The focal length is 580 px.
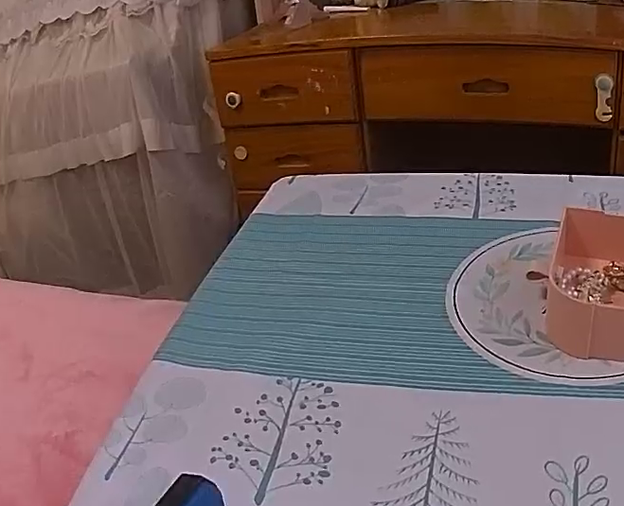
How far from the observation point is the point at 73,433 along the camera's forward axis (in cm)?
58.0

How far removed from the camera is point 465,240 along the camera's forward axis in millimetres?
516

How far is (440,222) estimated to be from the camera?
549mm

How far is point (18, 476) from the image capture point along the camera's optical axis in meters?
0.546

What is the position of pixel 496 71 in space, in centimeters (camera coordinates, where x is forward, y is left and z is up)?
(98.6, -32.0, 33.6)

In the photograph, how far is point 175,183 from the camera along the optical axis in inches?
51.61

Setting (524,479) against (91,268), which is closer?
(524,479)

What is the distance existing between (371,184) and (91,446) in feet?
1.363

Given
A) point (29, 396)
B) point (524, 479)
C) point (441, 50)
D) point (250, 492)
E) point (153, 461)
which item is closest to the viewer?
point (524, 479)

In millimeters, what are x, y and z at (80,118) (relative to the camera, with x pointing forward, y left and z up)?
(1277, 558, 314)

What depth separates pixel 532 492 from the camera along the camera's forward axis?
11.21 inches

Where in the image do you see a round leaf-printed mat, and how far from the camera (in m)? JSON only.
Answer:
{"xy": [496, 313], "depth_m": 0.421}

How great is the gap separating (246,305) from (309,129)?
76.2cm

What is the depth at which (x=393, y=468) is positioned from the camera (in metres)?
0.322

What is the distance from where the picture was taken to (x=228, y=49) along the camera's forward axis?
1.170m

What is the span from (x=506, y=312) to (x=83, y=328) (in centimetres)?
56.8

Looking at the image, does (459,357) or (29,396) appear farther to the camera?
(29,396)

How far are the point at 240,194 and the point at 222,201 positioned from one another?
0.080 meters
